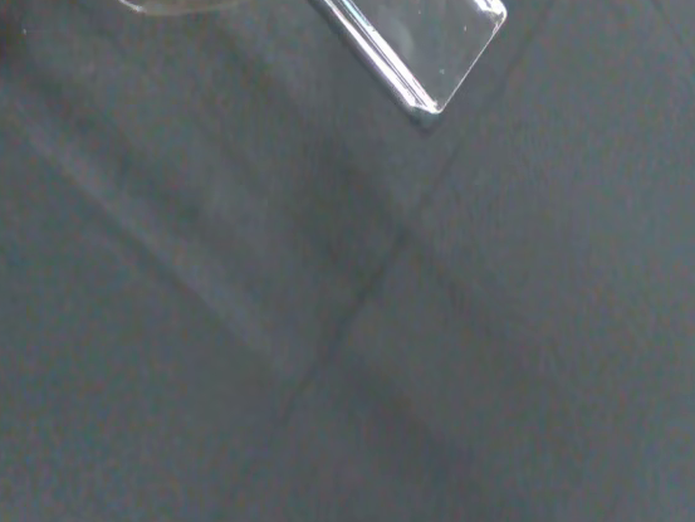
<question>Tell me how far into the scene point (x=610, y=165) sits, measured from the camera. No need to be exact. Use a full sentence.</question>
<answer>Seen from the camera, point (x=610, y=165) lies at a depth of 51 cm.</answer>
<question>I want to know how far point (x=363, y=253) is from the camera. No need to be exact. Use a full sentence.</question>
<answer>The distance from the camera to point (x=363, y=253) is 37 cm.</answer>
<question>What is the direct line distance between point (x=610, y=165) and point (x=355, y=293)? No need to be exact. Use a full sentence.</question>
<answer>A string stretched from point (x=610, y=165) to point (x=355, y=293) would measure 23 cm.</answer>
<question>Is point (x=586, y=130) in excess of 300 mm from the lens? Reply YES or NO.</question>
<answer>YES</answer>
